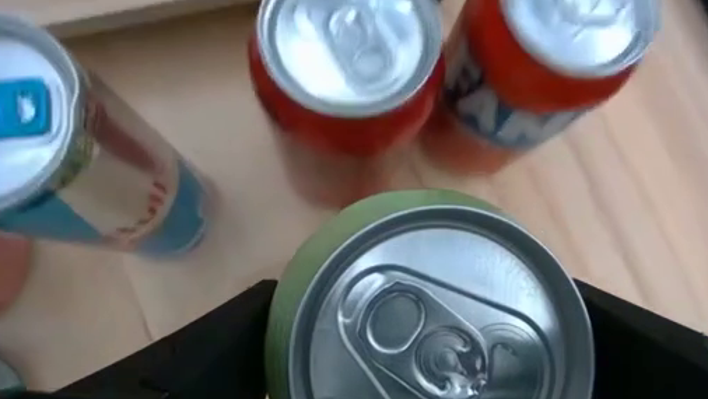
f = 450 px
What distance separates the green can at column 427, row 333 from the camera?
It's about 7.4 cm away.
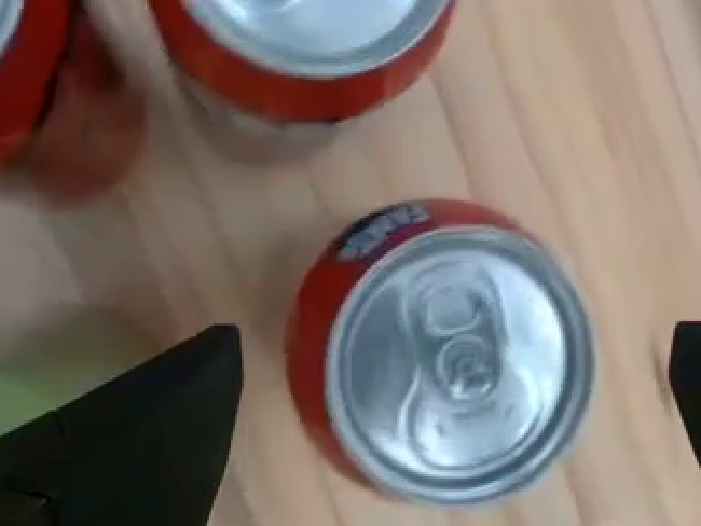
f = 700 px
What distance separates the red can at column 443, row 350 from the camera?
It's about 12.8 cm away.
